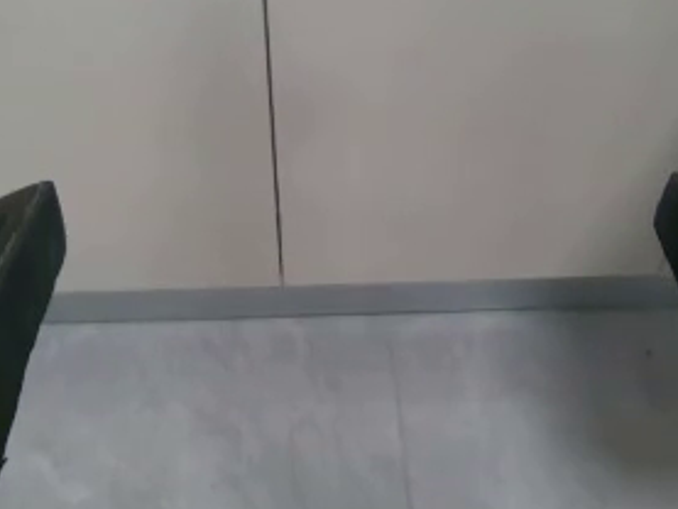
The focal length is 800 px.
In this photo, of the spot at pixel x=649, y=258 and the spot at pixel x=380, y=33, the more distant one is the spot at pixel x=649, y=258.
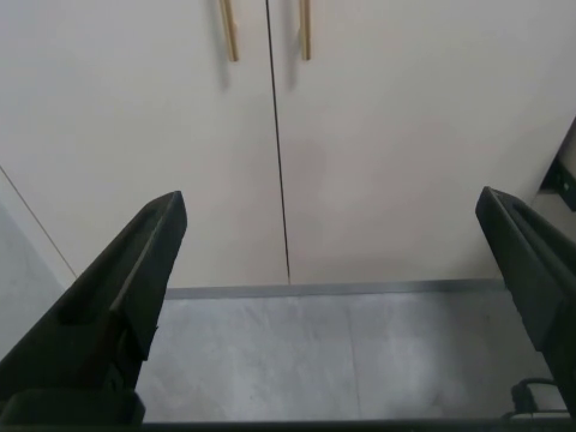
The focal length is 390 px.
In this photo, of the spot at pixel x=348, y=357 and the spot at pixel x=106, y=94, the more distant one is the spot at pixel x=348, y=357.
